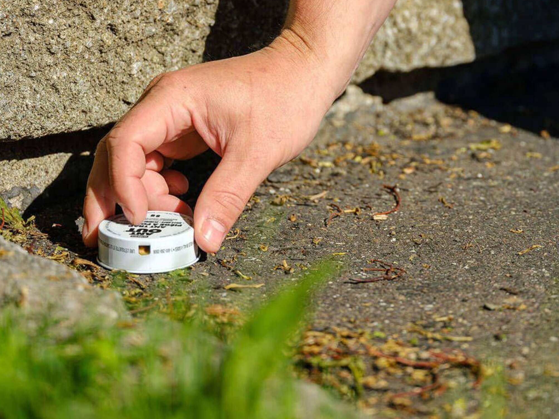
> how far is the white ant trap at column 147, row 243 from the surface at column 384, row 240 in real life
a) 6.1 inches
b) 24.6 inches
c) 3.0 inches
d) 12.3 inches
a
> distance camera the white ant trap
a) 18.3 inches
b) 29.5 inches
b
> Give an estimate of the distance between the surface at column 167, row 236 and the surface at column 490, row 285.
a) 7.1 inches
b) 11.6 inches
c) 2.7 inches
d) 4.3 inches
a
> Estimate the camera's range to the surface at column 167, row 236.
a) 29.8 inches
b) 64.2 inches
a
